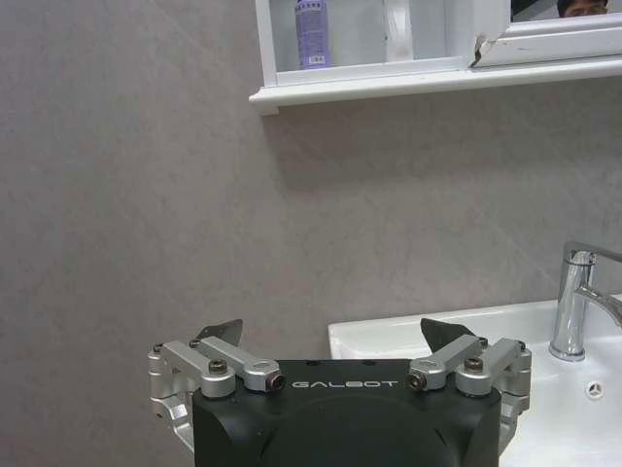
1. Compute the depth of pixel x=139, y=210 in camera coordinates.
~640 mm
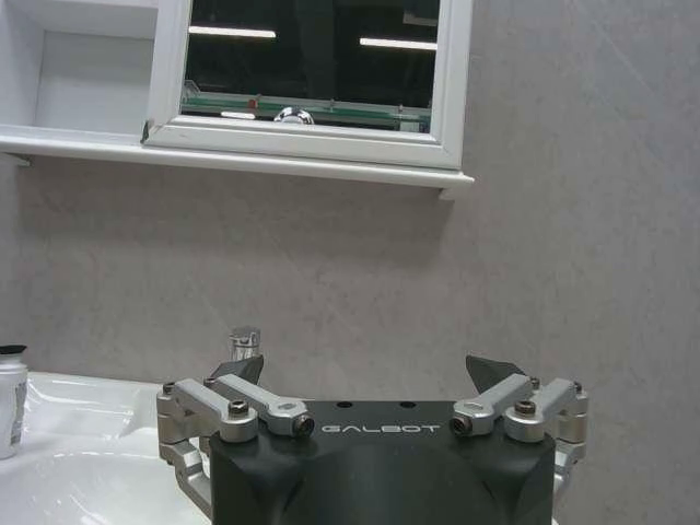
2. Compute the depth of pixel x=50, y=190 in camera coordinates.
~767 mm
